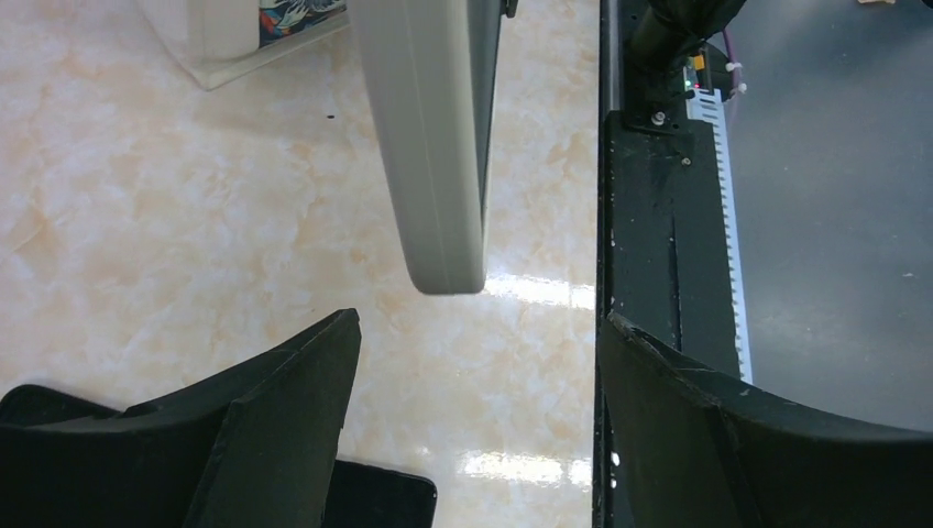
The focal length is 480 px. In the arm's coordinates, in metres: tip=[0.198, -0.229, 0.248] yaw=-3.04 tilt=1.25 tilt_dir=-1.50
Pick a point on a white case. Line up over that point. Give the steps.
White case: at (205, 28)
Going straight down, the gripper lands at: (441, 402)
Offset right in the image ≈ -0.201 m
Offset up in the image ≈ 0.277 m
Image right, in the arm's axes = (cos(yaw), sin(yaw)) = (cos(-3.04), sin(-3.04)) = (-0.995, -0.101)
Image up, in the arm's axes = (-sin(yaw), cos(yaw)) = (0.101, -0.995)
Move = offset right × image right + offset up × image up = -0.201 × (-0.995, -0.101) + 0.277 × (0.101, -0.995) = (0.228, -0.255) m
New position = tip + move = (0.198, -0.229) + (0.228, -0.255) = (0.426, -0.484) m
Length of the move = √(0.228² + (-0.255)²) = 0.342 m
Lined up before moving (within 0.02 m)? 0.342 ≥ 0.02, so no
